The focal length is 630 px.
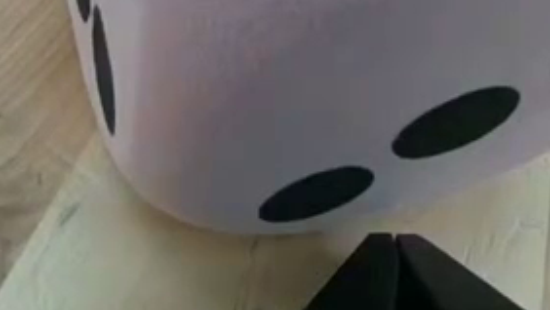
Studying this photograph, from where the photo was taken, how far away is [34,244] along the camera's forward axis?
0.307 ft

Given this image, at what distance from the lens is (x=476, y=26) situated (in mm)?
61

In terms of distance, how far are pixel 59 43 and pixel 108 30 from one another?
0.04m

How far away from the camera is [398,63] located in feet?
0.21

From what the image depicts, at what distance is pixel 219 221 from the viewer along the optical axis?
89 mm

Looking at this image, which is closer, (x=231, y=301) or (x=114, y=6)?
(x=114, y=6)

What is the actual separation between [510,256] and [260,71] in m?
0.07

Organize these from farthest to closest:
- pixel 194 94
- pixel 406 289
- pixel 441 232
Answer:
pixel 441 232 → pixel 406 289 → pixel 194 94

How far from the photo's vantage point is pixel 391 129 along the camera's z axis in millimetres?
75

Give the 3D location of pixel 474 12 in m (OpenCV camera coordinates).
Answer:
(0.019, -0.014, 0.059)

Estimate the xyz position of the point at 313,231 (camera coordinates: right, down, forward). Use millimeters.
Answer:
(6, 12, 103)

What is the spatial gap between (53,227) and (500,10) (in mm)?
69

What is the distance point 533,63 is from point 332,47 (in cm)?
2.5

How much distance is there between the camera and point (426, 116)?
74 millimetres

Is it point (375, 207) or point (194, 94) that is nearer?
point (194, 94)

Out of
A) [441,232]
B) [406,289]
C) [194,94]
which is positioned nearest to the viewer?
[194,94]

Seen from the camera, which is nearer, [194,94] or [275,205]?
[194,94]

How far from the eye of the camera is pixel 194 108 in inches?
2.61

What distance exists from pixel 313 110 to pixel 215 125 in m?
0.01

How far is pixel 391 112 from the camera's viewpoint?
71mm

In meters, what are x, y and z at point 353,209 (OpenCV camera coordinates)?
(0.012, 0.009, 0.098)

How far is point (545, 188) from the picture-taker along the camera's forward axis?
12.4cm

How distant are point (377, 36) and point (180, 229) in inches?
2.05
